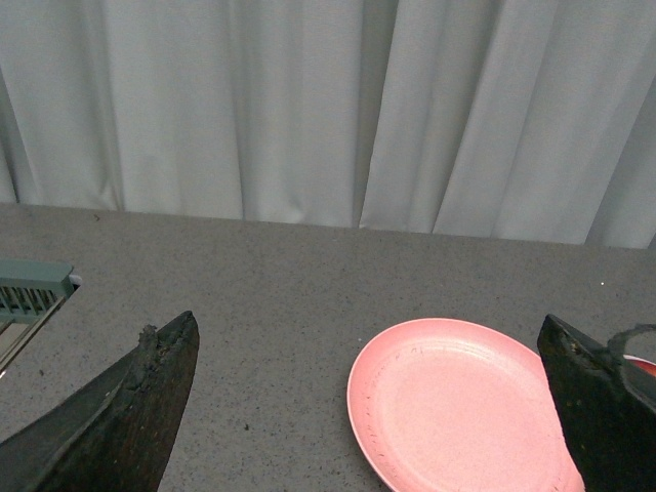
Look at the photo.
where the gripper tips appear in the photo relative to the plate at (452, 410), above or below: Above.
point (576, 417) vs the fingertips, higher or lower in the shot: Lower.
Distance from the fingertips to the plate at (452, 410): 34.5 cm.
